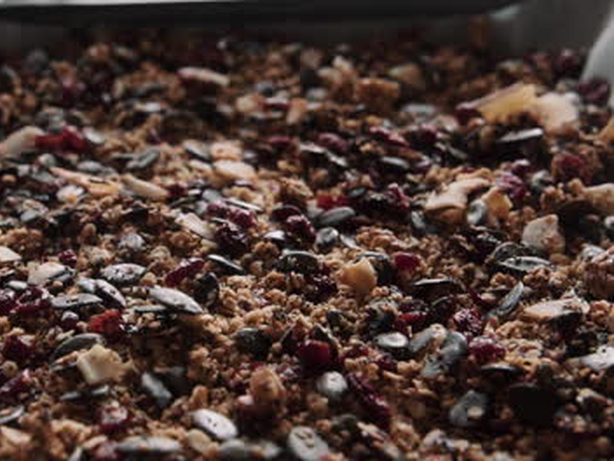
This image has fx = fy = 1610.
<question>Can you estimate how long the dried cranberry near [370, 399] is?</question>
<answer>0.016 m.</answer>
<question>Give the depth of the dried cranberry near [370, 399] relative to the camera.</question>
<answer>0.411 m.</answer>
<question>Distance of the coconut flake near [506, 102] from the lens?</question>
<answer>0.530 m.</answer>
